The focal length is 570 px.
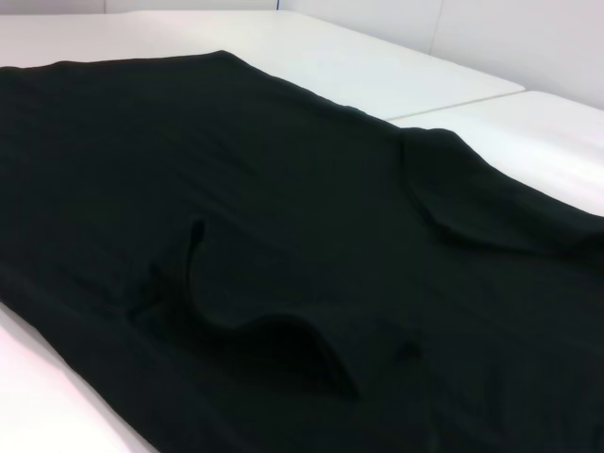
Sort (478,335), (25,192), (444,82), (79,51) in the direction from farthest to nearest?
(444,82), (79,51), (25,192), (478,335)

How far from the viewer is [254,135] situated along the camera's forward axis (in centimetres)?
58.0

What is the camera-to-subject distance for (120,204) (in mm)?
425

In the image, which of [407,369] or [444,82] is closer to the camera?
[407,369]

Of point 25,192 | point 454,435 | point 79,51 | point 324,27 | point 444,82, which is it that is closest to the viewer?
point 454,435

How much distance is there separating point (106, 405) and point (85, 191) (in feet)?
0.71

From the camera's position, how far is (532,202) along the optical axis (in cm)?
50.9

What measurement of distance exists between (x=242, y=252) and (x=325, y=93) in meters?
0.42

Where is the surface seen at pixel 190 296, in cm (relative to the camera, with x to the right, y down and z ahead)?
(-6.1, 3.9, 33.4)

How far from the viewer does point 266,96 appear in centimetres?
69.1

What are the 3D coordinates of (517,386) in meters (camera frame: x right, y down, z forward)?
(0.118, 0.084, 0.309)

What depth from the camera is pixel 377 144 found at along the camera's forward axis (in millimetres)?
599

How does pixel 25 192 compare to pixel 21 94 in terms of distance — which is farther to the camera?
pixel 21 94

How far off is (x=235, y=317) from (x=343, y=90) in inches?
20.89

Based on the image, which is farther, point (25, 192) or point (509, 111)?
point (509, 111)

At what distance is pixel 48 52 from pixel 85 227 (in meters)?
0.43

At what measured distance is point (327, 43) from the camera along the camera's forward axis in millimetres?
1017

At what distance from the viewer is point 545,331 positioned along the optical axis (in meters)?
0.36

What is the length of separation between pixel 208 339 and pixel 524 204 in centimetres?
32.4

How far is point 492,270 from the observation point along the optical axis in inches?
16.24

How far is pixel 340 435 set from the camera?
26.4cm

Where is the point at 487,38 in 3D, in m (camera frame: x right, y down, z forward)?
(0.332, -0.332, 1.005)

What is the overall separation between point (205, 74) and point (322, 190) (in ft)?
1.07
